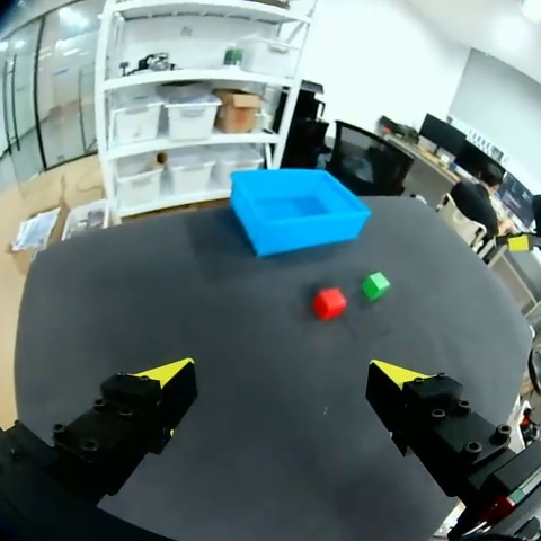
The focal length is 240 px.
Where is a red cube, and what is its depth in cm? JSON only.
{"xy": [329, 302], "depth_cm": 31.1}
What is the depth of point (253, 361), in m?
0.267
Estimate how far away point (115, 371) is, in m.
0.209
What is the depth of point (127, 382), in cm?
6.8
